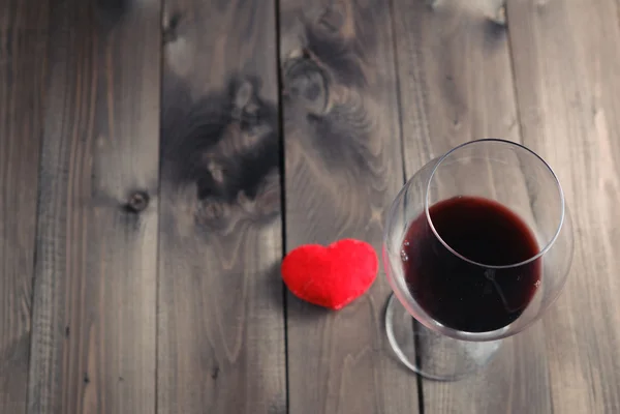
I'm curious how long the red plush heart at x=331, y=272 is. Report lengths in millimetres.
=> 61
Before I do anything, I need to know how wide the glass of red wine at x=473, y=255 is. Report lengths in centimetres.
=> 9.6
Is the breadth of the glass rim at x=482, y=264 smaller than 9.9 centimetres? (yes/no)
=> yes
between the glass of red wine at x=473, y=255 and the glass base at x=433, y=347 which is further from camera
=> glass base
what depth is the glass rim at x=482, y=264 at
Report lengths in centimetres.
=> 50.2
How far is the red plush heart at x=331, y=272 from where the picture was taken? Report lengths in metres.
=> 0.660
